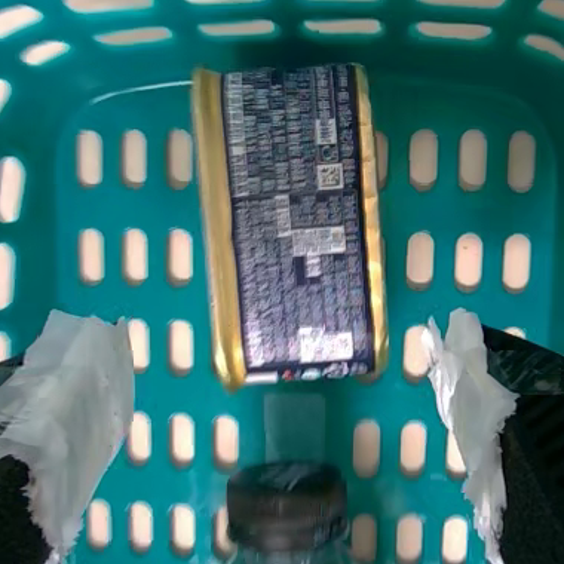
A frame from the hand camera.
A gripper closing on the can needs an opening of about 5.2 centimeters.
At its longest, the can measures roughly 9.2 centimeters.
